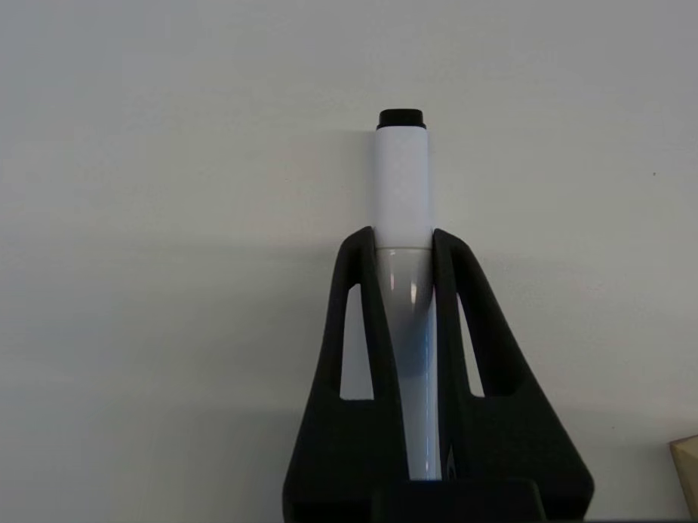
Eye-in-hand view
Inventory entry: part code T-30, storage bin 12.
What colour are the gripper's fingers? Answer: The gripper's fingers are black.
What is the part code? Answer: T-30
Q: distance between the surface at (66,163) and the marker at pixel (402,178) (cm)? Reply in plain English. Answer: It comes to 10.2 centimeters.
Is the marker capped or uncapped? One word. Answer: Capped
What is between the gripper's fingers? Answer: A white marker
